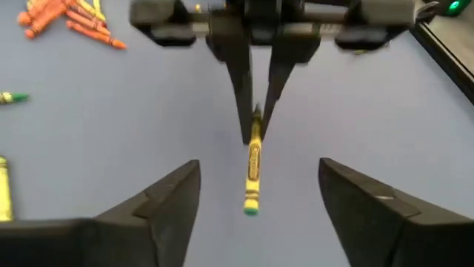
[request] With focus locked on the orange crayon seen at <75, 26>, does the yellow crayon seen at <252, 182> sit in front of the focus or behind the focus?
[reply] in front of the focus
[request] On a centred gripper, which side is a bumper pad against the yellow-green crayon seen at <20, 97> least needed, right or left?
[reply] right
[request] If a robot misplaced the yellow-green crayon seen at <20, 97> onto the yellow crayon seen at <252, 182>'s location, which direction in the image fixes it, left or right?
[reply] left
[request] If pixel rows were numbered from the bottom of the photo upward, which of the orange crayon seen at <75, 26> or the yellow-green crayon seen at <20, 97> would sit on a higher-numbered row?
[reply] the orange crayon
[request] Suppose the picture is mirrored top-to-bottom. Is the orange crayon seen at <75, 26> then to the left or right of the yellow crayon seen at <252, 182>?
[reply] left
[request] To centre the orange crayon seen at <75, 26> in a zoomed-in view, which direction should the image itself be dragged, right or left?
[reply] right
